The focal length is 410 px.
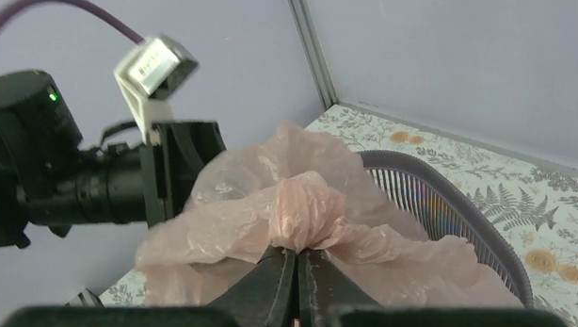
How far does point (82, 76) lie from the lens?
0.72 metres

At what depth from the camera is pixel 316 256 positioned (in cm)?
10.9

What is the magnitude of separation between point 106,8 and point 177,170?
559 mm

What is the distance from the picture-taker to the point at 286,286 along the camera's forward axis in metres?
0.09

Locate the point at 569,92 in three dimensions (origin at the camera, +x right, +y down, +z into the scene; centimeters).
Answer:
(42.2, -10.6, 60.3)

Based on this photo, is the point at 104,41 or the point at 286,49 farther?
the point at 286,49

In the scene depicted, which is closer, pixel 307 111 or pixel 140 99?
pixel 140 99

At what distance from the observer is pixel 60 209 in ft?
0.99

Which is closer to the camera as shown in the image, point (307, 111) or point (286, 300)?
point (286, 300)

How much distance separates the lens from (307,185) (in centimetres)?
13.6

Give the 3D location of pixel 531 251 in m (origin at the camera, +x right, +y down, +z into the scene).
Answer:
(0.355, 0.128, 0.577)

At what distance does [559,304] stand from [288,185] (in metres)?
0.54

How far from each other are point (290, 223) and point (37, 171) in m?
0.24

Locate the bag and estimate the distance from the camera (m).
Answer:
(301,204), 0.130 m

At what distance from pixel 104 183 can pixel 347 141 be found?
67.9 centimetres

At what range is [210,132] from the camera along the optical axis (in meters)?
0.35

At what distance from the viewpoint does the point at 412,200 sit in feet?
1.28

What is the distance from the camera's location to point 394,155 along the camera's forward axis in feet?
1.26
